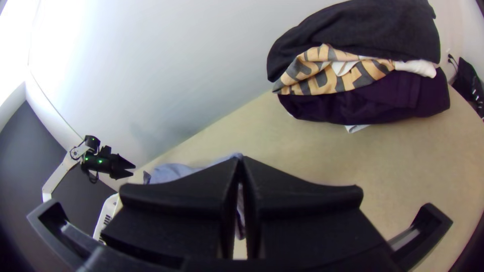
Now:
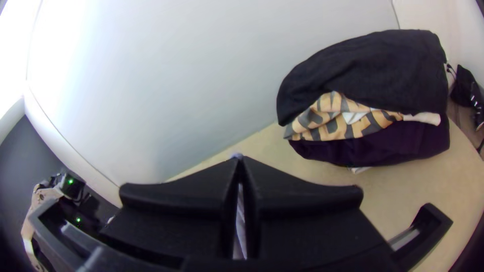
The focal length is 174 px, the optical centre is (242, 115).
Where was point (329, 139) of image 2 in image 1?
[319, 93]
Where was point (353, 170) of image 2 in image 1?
[347, 128]
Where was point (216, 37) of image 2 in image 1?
[213, 9]
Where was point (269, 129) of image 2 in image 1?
[263, 97]
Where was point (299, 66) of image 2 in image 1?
[291, 29]
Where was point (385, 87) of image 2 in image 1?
[371, 32]
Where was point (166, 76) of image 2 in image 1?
[164, 48]
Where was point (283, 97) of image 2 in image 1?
[273, 56]
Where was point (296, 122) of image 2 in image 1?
[284, 74]
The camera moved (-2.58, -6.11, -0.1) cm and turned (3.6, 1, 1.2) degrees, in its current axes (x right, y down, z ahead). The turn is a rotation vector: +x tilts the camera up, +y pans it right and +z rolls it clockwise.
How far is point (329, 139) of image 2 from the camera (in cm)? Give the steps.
In image 1: (319, 93)
Lens distortion: too large to triangulate
Estimated depth ≈ 25.8 cm
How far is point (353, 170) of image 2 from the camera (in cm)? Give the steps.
In image 1: (347, 128)
Lens distortion: too large to triangulate
Estimated depth ≈ 24.3 cm
